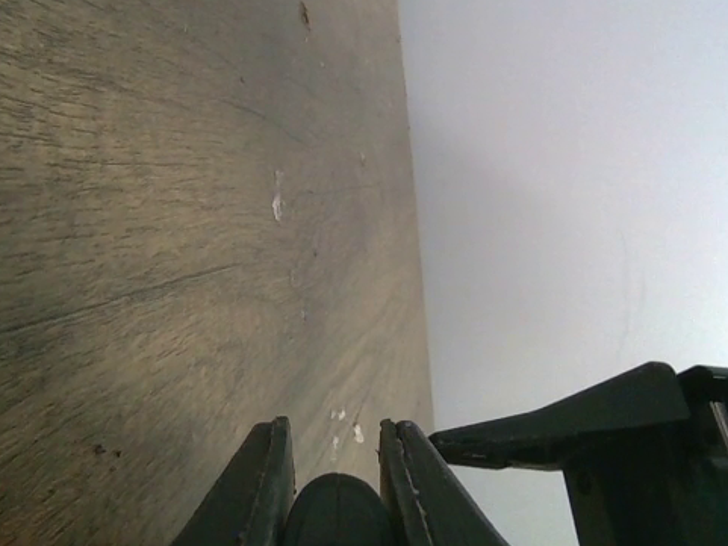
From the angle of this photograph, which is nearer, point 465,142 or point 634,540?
point 634,540

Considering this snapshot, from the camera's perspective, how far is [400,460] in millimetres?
79

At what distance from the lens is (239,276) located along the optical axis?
0.162 m

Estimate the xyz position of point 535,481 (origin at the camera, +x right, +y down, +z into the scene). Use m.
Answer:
(0.216, 0.264, 0.775)

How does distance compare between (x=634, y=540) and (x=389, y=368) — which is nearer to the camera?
(x=634, y=540)

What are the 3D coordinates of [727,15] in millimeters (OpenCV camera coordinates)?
(396, -281, 648)

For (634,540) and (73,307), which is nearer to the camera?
(73,307)

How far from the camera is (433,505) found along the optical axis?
6.8cm

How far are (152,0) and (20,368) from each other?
83 millimetres

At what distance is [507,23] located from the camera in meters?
0.677

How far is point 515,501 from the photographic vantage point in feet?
2.566

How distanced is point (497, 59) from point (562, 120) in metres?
0.103

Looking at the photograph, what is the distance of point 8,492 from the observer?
0.255ft

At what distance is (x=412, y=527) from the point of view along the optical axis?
0.210ft

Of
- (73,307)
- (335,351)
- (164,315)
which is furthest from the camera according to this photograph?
(335,351)

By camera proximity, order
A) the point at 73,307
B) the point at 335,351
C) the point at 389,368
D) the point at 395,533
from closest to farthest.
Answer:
the point at 395,533
the point at 73,307
the point at 335,351
the point at 389,368

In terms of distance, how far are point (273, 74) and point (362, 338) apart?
16.6 centimetres

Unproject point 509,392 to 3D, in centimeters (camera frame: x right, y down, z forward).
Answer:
(17.9, 14.7, 75.4)

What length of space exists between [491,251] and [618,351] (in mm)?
194

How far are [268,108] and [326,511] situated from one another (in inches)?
5.98

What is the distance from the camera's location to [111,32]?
0.349 feet

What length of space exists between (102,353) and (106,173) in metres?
0.032

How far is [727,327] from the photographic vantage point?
27.87 inches
